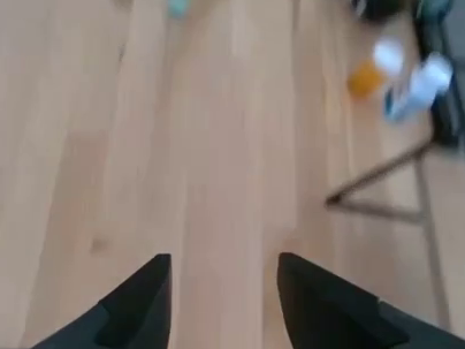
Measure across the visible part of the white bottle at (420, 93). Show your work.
Physical span ≈ 4.4 cm
Opposite edges: (410, 81), (431, 106)
Span in pixels = √((431 - 410)² + (106 - 81)²) = 33 px
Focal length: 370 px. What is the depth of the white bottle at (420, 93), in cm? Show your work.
Depth = focal length · physical span / span in pixels = 370 · 4.4 / 33 = 49.3 cm
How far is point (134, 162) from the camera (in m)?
0.420
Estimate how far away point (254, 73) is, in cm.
51.5
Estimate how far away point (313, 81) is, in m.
0.540
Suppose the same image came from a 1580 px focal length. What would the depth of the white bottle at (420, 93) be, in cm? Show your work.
Depth = focal length · physical span / span in pixels = 1580 · 4.4 / 33 = 210.7 cm
